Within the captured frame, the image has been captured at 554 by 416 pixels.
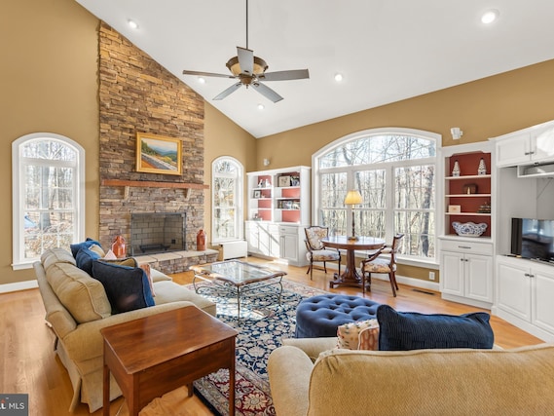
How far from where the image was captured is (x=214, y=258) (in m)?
6.27

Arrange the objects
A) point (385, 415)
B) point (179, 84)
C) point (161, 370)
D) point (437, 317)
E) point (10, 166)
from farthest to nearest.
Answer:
1. point (179, 84)
2. point (10, 166)
3. point (161, 370)
4. point (437, 317)
5. point (385, 415)

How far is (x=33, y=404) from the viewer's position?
6.40 feet

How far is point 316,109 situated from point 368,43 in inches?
75.9

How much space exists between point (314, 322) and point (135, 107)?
17.6ft

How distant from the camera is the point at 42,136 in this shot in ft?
15.2

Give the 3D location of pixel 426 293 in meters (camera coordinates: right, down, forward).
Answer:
(2.29, 1.31, 4.45)

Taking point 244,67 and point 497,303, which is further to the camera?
point 497,303

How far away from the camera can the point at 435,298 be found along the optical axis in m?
4.23

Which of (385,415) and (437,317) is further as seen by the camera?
(437,317)

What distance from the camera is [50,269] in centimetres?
236

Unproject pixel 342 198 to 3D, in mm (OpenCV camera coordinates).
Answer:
(1349, -204, 5995)

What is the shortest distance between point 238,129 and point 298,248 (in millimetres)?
3452

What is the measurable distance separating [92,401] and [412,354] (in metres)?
2.07

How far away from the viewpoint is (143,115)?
5.72 meters

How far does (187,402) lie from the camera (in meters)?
2.03

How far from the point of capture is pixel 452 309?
3.83 meters

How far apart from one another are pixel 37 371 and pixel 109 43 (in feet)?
17.6

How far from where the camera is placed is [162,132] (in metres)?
5.99

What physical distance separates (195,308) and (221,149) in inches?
216

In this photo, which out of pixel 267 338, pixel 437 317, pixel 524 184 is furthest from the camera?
pixel 524 184

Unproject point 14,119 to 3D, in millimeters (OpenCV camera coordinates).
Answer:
(-4063, -1370, 4381)

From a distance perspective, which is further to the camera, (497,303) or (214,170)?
(214,170)
